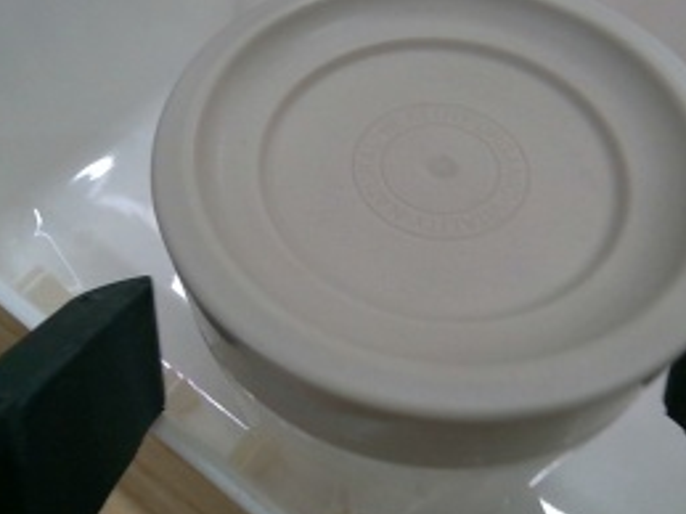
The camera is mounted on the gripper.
**I'd like the distance from the camera to the spot at (290, 125). [cm]**
That's 8.6 centimeters.

**Distance of the spot at (149, 67) from the lens, in cm?**
I'd estimate 20.0 centimeters.

**Estimate the camera's range to the spot at (160, 43). [cm]**
20.0 centimeters from the camera.

**How far does the spot at (488, 374) lie from the point of view of this shot, in cm?**
It's 6.0 centimeters away.

